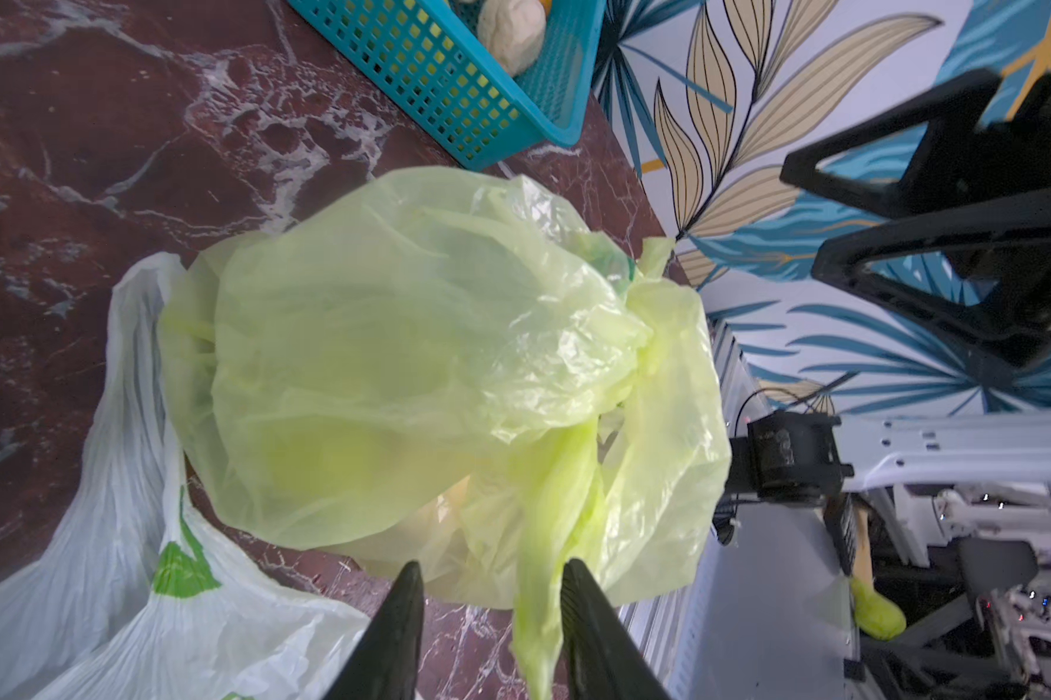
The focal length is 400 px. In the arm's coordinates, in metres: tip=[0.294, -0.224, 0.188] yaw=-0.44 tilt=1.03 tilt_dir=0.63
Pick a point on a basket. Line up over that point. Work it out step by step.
Basket: at (416, 47)
Spot straight below the gripper: (298, 546)
Gap right in the picture ~ 0.010 m
Gap up in the picture ~ 0.308 m
Picture right, in the arm's axes = (cos(yaw), sin(yaw)) = (cos(-0.44), sin(-0.44)) = (0.905, -0.426)
Picture up, in the arm's axes = (-sin(yaw), cos(yaw)) = (0.426, 0.905)
Move = gap right * picture right + gap up * picture up = 0.010 * (0.905, -0.426) + 0.308 * (0.426, 0.905) = (0.140, 0.274) m
Goal = tip + move = (0.294, -0.224) + (0.140, 0.274) = (0.434, 0.050) m
Distance to move = sqrt(0.140**2 + 0.274**2) = 0.308 m
Lined up before moving (within 0.02 m)? 0.308 >= 0.02, so no
